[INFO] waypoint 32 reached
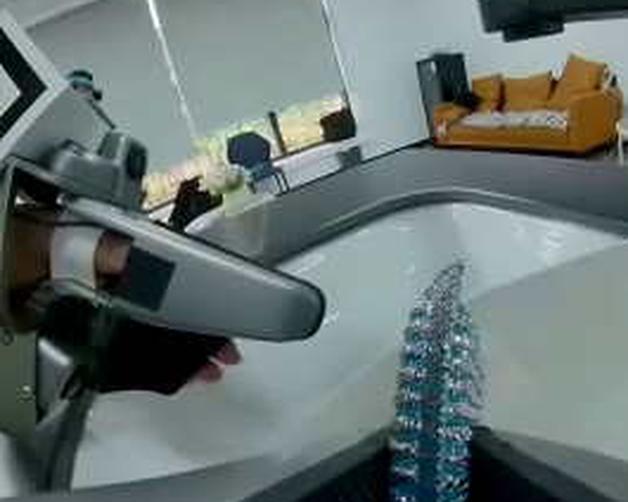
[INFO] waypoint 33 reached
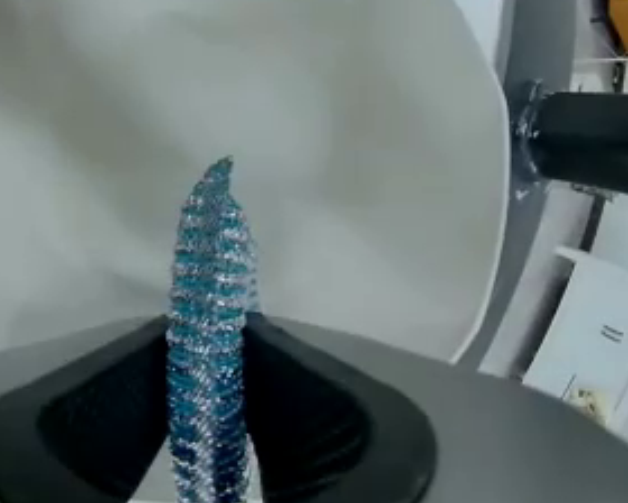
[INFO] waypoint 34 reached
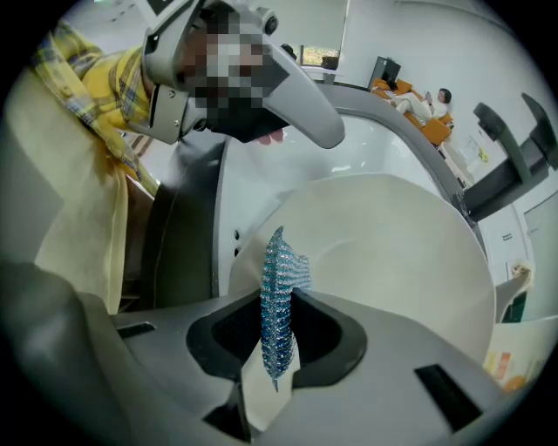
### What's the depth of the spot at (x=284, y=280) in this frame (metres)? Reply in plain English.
Roughly 0.09 m from the viewpoint.

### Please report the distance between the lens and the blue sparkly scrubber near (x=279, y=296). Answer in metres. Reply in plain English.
0.08 m.

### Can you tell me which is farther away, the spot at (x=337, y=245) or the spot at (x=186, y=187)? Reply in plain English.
The farther one is the spot at (x=337, y=245).

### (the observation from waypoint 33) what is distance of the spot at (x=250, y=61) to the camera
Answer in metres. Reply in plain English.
0.19 m, roughly.

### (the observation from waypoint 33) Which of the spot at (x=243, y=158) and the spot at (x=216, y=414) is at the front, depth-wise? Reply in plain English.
The nearer one is the spot at (x=216, y=414).

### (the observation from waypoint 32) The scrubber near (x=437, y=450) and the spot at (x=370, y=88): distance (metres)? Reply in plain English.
4.05 m

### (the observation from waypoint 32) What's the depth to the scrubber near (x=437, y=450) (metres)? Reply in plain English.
It's roughly 0.08 m from the lens.

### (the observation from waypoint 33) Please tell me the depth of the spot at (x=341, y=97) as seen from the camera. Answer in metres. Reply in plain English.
About 0.21 m from the camera.

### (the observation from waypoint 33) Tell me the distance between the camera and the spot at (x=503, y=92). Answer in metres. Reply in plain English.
It's roughly 0.19 m from the lens.

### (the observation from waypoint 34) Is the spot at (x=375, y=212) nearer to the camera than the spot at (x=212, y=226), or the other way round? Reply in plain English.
The spot at (x=212, y=226), I think.

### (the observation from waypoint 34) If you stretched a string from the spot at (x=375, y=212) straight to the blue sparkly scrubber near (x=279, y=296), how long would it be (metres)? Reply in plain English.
Close to 0.18 m.

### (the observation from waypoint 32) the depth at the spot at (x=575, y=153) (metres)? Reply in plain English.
The camera is 2.05 m from the spot at (x=575, y=153).

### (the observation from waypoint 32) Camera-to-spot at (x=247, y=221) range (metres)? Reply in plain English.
It's about 0.41 m away.

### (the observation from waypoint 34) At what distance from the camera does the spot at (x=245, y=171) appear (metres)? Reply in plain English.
About 0.18 m.

